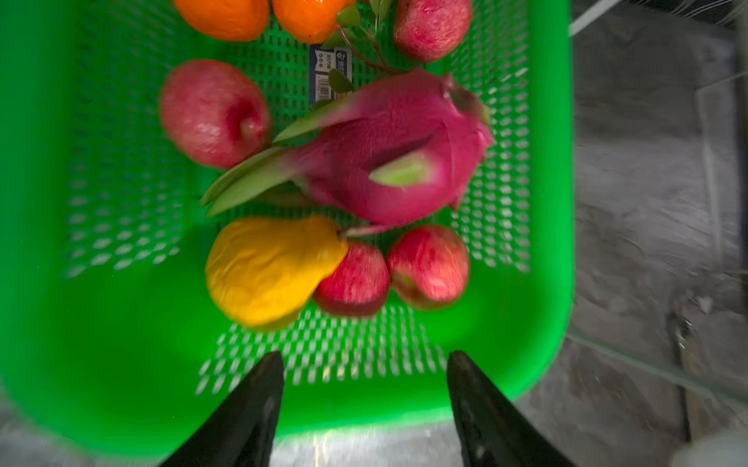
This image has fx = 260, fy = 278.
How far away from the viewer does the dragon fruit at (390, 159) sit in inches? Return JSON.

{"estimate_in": 5.5}

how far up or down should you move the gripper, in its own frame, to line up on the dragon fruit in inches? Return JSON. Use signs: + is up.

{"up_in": 2.0}

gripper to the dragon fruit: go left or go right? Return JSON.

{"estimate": "right"}

